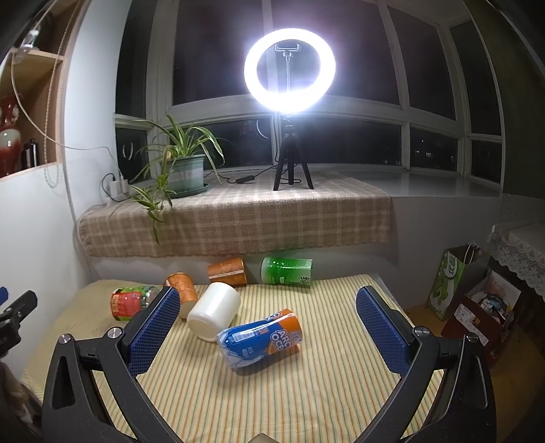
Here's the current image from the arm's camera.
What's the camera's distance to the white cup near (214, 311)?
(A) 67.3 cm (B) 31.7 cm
B
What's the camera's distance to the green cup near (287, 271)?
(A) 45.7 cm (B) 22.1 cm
A
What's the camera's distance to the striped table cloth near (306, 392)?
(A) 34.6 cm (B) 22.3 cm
B
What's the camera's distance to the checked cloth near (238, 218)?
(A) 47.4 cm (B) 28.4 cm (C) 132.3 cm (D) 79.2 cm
A
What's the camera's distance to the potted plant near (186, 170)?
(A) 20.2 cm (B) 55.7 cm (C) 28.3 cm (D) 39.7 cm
B
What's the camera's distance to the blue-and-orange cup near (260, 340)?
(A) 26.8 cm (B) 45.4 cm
A
